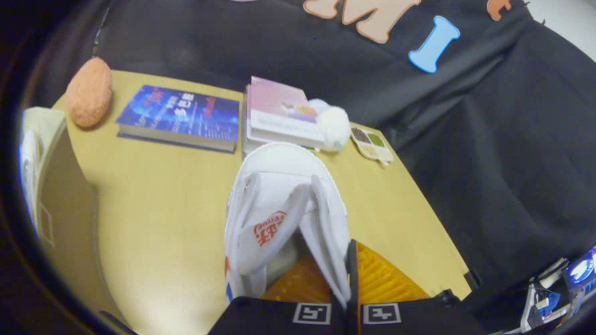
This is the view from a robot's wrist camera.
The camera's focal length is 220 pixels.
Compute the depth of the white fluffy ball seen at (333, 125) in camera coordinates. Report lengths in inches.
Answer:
20.5 in
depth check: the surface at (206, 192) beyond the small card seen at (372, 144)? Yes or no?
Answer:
No
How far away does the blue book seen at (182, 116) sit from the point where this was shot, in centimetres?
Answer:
41.2 cm
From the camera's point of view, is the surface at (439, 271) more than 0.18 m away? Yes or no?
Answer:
Yes
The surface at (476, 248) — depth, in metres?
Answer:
0.696 m
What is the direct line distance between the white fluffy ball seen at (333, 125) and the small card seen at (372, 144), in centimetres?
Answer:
24.6 cm
